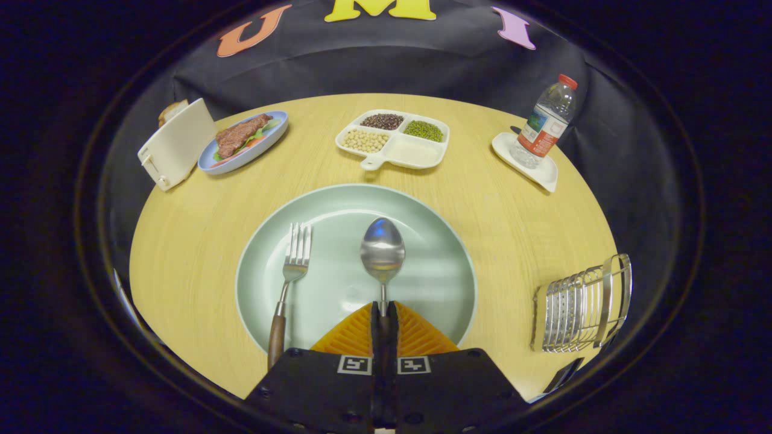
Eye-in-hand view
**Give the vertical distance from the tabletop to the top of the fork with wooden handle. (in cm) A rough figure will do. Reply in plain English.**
It reaches 4cm.

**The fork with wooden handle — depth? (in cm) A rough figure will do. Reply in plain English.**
Roughly 16cm from the viewpoint.

